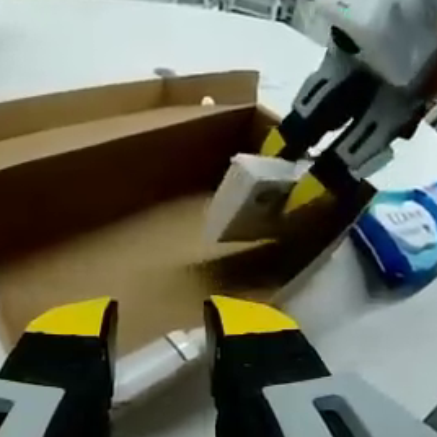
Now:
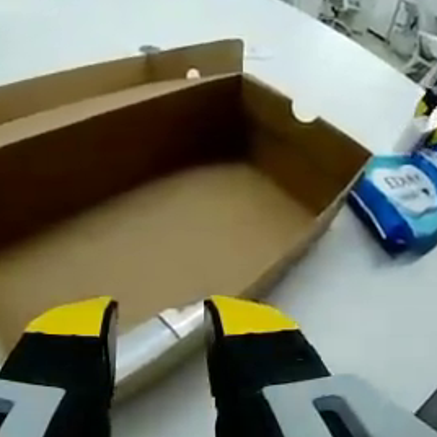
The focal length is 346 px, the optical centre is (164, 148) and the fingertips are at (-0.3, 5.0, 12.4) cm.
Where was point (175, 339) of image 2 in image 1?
[182, 361]
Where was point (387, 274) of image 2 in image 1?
[384, 307]
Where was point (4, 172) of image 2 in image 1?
[21, 184]
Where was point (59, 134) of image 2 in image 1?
[78, 154]
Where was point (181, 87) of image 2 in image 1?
[198, 115]
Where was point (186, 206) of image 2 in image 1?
[198, 229]
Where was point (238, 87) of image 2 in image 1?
[251, 117]
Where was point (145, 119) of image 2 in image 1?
[162, 144]
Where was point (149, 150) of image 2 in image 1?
[164, 174]
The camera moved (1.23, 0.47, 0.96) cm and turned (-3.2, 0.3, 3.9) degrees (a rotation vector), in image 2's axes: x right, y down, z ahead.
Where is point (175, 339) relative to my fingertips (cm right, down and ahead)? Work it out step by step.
Match in image 1: (182, 361)
Lens distortion: too large to triangulate
Depth ≈ 17.7 cm
Right of the camera ≈ 0.7 cm
Down from the camera ≈ 11.0 cm
From the fingertips = (right, down, depth) − fingertips = (0.7, 11.0, 17.7) − (-0.3, 5.0, 12.4) = (1.0, 6.0, 5.3) cm
Would the fingertips close on that exact spot? no
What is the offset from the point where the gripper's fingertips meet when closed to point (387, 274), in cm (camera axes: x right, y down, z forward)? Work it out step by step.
Match in image 1: (384, 307)
Lens distortion: too large to triangulate
Depth ≈ 25.8 cm
Right of the camera ≈ 20.9 cm
Down from the camera ≈ 11.8 cm
From the fingertips = (right, down, depth) − fingertips = (20.9, 11.8, 25.8) − (-0.3, 5.0, 12.4) = (21.2, 6.8, 13.4) cm
Would the fingertips close on that exact spot? no
